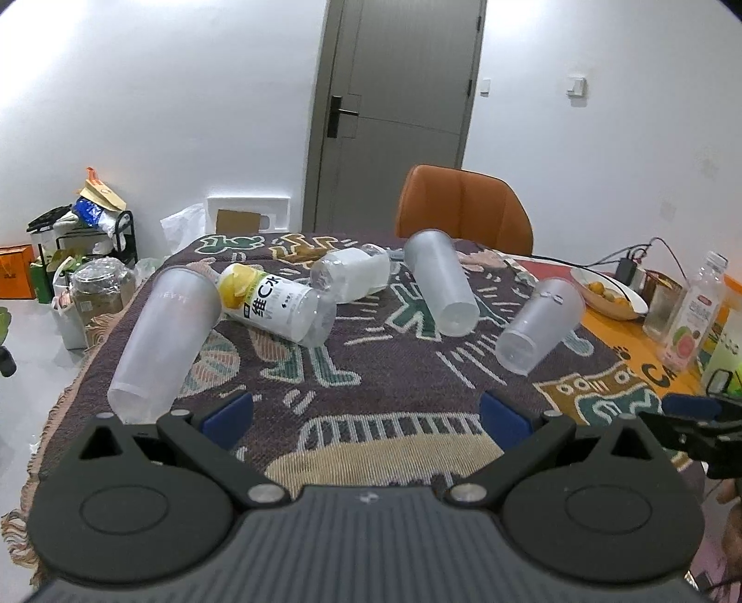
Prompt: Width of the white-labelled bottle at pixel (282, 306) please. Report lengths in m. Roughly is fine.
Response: 0.06

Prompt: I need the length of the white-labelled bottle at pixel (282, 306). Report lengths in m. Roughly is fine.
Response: 0.14

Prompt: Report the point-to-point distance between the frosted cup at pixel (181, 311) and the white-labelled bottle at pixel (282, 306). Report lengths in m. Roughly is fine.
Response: 0.10

